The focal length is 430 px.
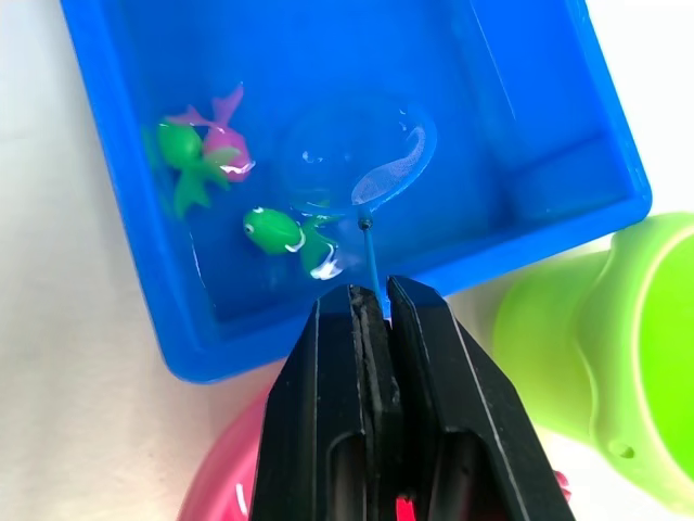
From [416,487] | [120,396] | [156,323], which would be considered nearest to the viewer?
[416,487]

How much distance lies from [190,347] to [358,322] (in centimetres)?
7.3

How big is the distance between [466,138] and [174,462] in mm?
208

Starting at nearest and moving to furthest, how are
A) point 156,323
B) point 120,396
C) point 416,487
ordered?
point 416,487
point 156,323
point 120,396

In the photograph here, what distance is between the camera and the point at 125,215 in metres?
0.125

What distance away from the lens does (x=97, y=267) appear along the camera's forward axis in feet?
0.579

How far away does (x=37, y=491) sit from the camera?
0.160 m

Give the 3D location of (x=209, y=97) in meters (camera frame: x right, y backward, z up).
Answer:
(-0.061, -0.188, 0.071)

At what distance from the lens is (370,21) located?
22.0 cm

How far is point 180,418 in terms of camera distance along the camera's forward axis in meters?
0.179

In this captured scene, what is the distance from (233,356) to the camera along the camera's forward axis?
129 millimetres

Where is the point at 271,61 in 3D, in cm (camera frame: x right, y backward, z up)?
(-3.6, -19.9, 9.2)

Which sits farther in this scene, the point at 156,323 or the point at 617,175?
the point at 617,175

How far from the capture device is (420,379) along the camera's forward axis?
6.2 cm

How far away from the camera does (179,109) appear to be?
0.185 metres

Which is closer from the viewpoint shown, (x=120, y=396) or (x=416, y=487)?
(x=416, y=487)

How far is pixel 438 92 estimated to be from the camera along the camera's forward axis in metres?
0.225

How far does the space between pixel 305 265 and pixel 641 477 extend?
0.477 feet

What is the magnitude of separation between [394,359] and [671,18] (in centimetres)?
35.4

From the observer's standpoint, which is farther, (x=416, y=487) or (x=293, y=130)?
(x=293, y=130)

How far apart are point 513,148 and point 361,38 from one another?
0.098 m

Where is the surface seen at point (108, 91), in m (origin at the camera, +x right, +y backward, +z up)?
(-0.074, -0.130, 0.051)

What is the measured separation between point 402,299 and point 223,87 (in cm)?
15.6
